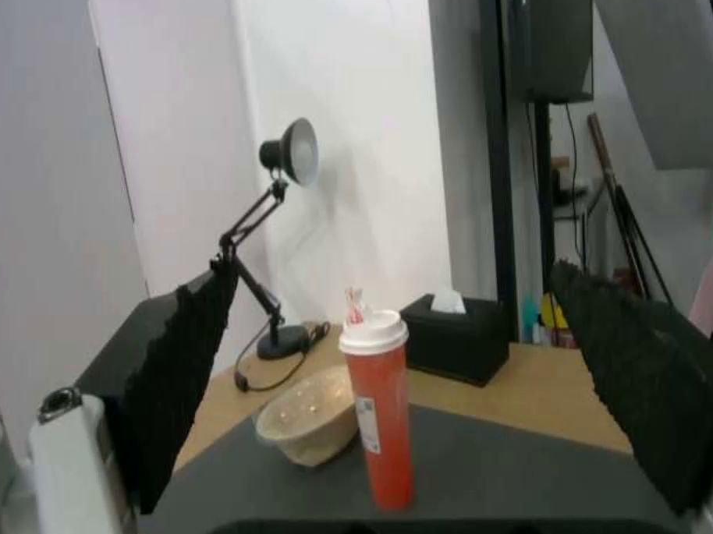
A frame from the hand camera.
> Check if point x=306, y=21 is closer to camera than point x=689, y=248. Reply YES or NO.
YES
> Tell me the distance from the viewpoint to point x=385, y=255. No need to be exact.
About 3 feet
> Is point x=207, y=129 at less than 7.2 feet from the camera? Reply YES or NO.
YES
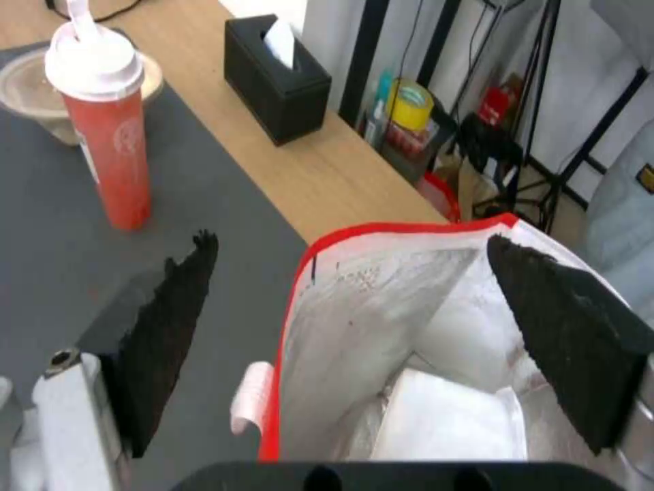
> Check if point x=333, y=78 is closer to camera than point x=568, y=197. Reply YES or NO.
YES
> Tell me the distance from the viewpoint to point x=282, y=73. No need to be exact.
About 2 feet
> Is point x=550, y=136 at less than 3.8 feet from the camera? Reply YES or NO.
NO
